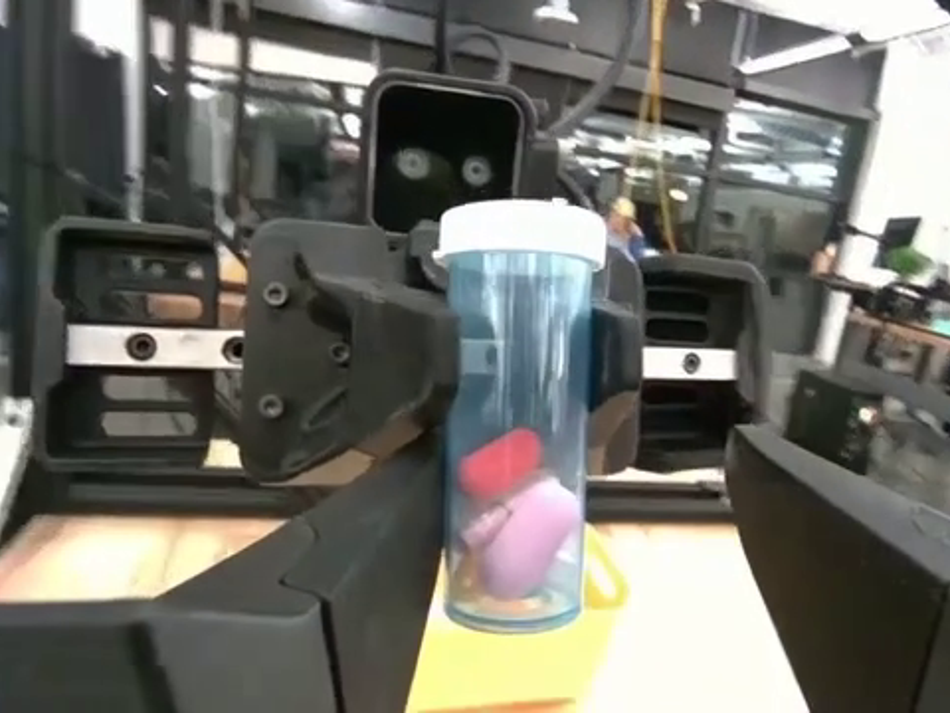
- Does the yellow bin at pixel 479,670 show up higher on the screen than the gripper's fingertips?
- No.
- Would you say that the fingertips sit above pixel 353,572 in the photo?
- Yes.
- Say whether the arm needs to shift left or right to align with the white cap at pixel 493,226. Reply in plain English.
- The white cap at pixel 493,226? left.
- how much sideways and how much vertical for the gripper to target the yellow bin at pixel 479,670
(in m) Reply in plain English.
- Slide 0.049 m left and 0.269 m down.
